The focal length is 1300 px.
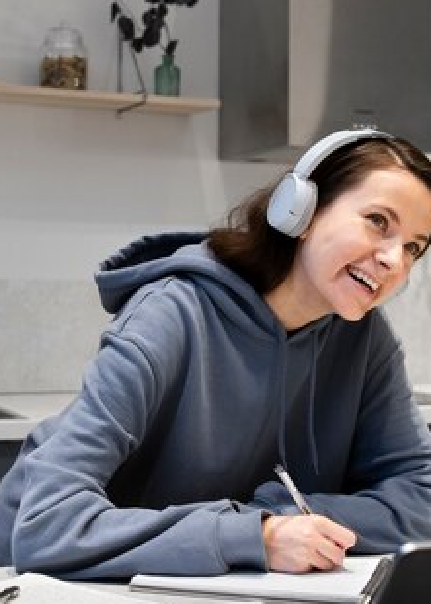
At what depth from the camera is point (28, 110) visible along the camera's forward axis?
3.29 meters

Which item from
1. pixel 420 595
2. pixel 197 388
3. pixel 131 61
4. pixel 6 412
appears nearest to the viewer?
pixel 420 595

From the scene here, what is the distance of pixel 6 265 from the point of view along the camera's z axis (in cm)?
327

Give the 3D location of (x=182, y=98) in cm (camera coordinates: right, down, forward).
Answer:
(-8, -52, 328)

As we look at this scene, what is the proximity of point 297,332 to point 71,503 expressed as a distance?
47cm

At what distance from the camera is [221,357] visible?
1712 millimetres

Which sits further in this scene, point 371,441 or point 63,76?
point 63,76

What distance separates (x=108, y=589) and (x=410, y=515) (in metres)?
0.48

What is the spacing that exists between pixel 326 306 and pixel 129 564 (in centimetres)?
49

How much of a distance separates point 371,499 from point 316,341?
0.23 metres

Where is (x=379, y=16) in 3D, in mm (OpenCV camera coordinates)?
(413, -721, 3252)

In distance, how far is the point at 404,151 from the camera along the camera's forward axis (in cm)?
171

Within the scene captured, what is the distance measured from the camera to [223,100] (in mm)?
3488

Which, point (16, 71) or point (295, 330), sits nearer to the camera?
point (295, 330)

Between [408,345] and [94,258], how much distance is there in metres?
0.98

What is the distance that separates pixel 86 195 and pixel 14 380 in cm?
51

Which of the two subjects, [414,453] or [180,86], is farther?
[180,86]

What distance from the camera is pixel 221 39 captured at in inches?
137

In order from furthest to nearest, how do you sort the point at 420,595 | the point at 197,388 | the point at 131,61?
1. the point at 131,61
2. the point at 197,388
3. the point at 420,595

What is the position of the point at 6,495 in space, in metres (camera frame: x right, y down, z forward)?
(-0.28, 0.26, 1.75)

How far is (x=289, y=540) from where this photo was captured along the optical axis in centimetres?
144

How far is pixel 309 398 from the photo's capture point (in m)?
1.78

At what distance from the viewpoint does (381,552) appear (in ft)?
5.35
